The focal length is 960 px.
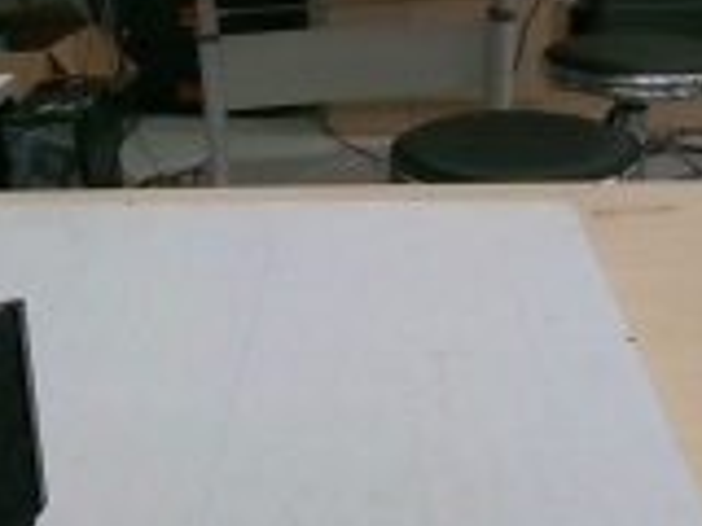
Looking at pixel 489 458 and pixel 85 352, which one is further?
pixel 85 352

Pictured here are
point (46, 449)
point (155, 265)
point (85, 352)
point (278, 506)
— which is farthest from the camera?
point (155, 265)

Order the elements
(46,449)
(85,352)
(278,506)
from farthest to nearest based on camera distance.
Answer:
(85,352), (46,449), (278,506)

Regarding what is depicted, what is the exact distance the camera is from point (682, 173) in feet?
8.316

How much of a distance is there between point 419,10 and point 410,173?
150.4 centimetres

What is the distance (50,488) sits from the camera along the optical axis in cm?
24.1

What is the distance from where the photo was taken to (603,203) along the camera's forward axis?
0.477 m

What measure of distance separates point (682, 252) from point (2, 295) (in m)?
0.282

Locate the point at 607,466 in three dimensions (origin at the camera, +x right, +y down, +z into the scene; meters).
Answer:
(0.066, 0.053, 0.246)

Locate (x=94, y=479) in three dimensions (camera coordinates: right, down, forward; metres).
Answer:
(-0.067, 0.057, 0.245)

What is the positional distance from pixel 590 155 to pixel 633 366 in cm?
93.7

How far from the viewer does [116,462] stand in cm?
25.1

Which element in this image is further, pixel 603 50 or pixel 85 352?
pixel 603 50

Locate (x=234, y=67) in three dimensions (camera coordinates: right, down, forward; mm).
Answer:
(-234, -389, 1926)

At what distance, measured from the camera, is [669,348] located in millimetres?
340

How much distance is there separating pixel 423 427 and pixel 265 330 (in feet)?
0.248

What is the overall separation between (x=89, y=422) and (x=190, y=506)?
52 mm

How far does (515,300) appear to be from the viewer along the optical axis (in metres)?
0.337

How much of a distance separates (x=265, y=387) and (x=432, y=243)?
12.4 centimetres

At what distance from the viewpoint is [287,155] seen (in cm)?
259.5

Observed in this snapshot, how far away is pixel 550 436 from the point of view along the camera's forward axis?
0.259 meters

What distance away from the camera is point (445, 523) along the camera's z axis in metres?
0.226
